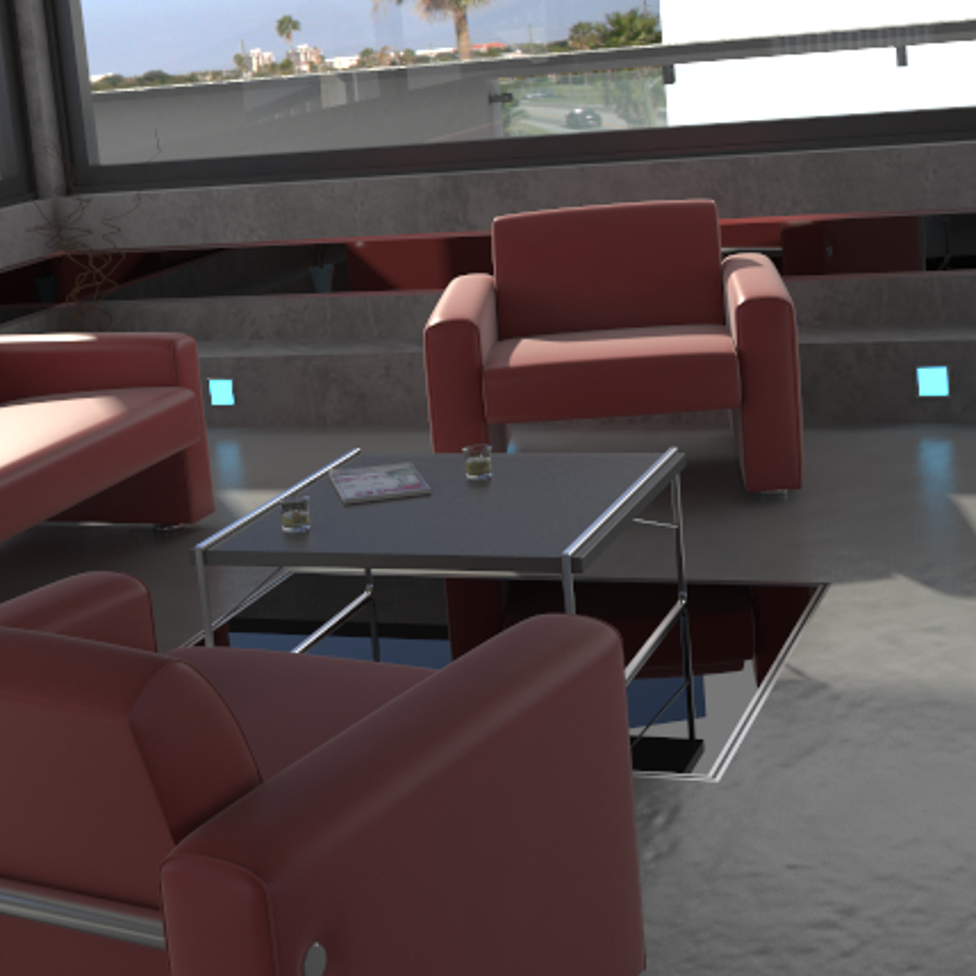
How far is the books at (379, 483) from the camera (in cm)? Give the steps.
Endpoints: (334, 488), (422, 476)
Physical size ~ 23.5 cm
Size in pixels = sqrt((422 - 334)**2 + (488 - 476)**2) = 89 px
Focal length ~ 2020 px
Distance from the camera = focal length * physical size / size in pixels = 2020 * 23.5 / 89 = 533.4 cm
